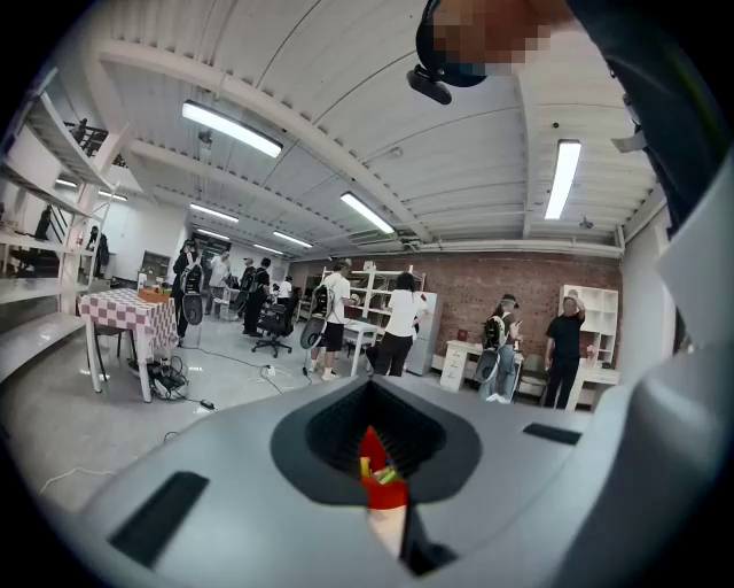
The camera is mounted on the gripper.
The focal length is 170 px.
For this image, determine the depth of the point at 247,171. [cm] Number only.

213

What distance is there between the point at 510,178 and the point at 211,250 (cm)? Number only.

741

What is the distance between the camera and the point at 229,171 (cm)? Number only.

207

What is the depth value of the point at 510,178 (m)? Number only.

1.48

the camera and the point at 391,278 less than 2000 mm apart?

no

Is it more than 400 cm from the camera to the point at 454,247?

no

